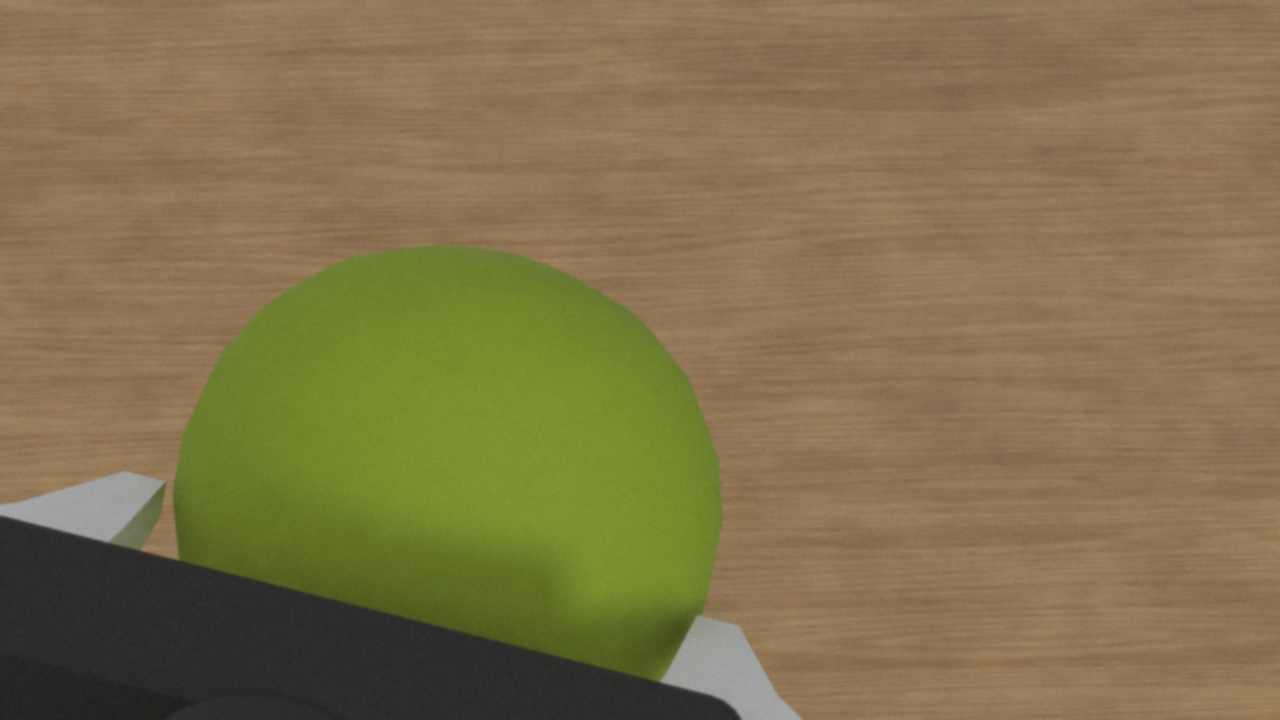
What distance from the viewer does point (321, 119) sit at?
9.694 ft

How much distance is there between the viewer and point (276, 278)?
2.835m

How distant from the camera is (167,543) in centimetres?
265.5

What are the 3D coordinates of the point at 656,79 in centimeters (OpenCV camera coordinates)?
(0.9, -14.6, 299.0)

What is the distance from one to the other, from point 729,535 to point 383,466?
1.869m

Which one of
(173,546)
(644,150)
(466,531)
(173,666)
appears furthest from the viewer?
(644,150)

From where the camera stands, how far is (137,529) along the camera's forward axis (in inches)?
32.26

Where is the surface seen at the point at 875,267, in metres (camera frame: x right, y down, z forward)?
(0.117, -0.046, 2.849)

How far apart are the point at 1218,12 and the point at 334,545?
2.288 metres

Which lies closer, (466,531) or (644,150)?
(466,531)

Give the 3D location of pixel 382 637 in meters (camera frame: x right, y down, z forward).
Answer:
(-0.034, 0.037, 0.759)

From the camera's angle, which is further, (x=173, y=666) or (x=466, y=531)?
(x=466, y=531)

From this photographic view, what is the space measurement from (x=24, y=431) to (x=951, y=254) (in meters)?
0.475

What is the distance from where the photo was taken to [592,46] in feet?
9.896

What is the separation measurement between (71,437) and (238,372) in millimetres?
1915

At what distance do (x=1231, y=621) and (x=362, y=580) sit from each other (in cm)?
184.4

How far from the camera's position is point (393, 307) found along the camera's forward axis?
813 millimetres

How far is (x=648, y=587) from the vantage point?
2.663 feet

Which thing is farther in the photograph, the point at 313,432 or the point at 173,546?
the point at 173,546

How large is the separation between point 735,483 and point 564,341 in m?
1.887

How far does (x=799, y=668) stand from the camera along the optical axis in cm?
258.4

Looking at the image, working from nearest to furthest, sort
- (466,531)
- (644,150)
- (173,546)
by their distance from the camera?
(466,531), (173,546), (644,150)

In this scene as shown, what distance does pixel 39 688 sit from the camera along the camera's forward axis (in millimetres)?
741
